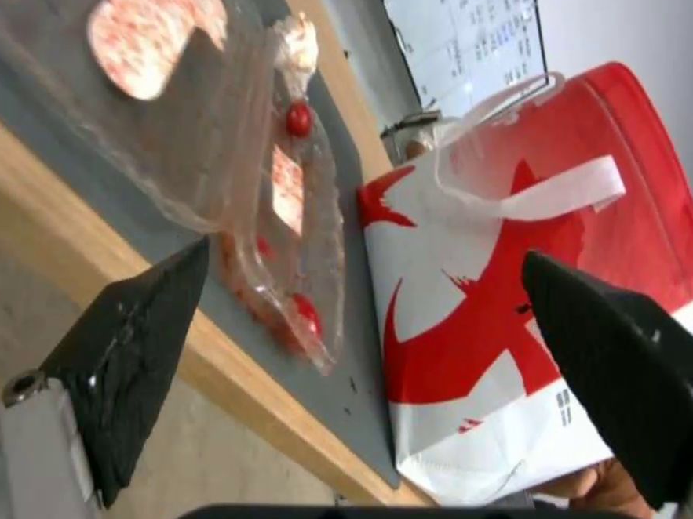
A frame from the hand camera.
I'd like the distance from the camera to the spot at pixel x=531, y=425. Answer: 34.3 centimeters.
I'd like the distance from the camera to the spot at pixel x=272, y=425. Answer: 21.8 centimeters.
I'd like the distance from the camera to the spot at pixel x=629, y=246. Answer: 29.3 centimeters.
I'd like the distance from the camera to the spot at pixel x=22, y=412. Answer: 6.2 centimeters.
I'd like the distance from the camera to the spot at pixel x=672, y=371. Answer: 7.2 centimeters.
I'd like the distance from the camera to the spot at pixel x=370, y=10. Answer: 299.6 centimeters.
